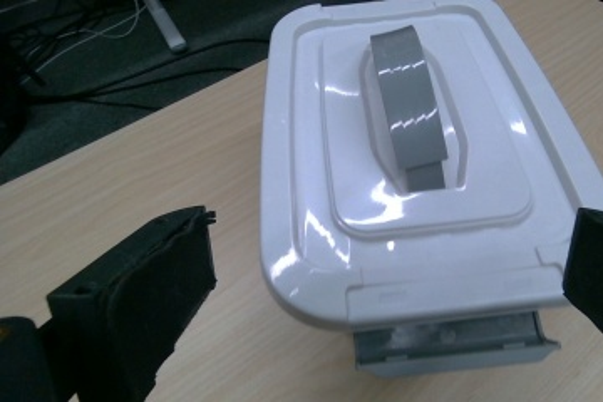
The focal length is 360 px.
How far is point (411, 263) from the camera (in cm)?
16.5
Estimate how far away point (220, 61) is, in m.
1.52
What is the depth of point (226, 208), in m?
0.34
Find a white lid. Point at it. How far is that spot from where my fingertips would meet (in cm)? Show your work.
Where the fingertips would meet: pixel (388, 222), depth ≈ 11.2 cm
White lid: pixel (382, 255), depth ≈ 16.7 cm
Forward = object depth - fingertip depth = 16.7 - 11.2 = 5.5 cm
Right of the fingertips ≈ 0.3 cm
Down from the fingertips ≈ 1.9 cm
Distance = sqrt(forward^2 + right^2 + down^2) = sqrt(5.5^2 + 0.3^2 + 1.9^2) = 5.8 cm
